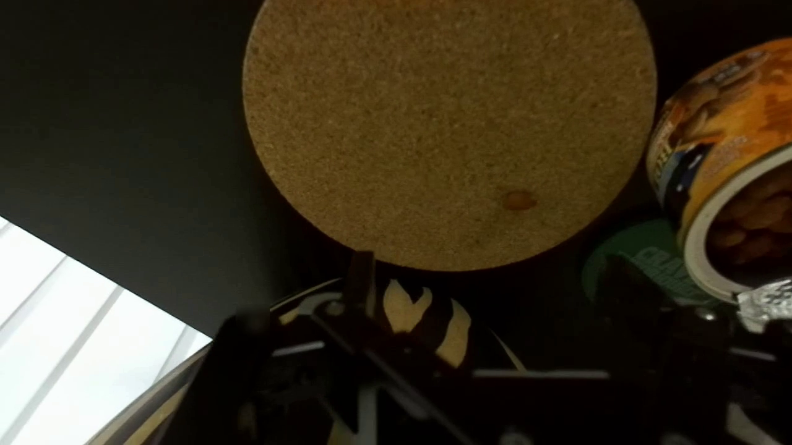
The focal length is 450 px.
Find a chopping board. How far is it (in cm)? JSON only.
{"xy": [445, 118], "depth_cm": 19.8}
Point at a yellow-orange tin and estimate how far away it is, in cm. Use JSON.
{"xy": [729, 136], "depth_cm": 15.0}
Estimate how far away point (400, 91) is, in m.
0.19
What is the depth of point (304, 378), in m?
0.12
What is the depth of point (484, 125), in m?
0.20
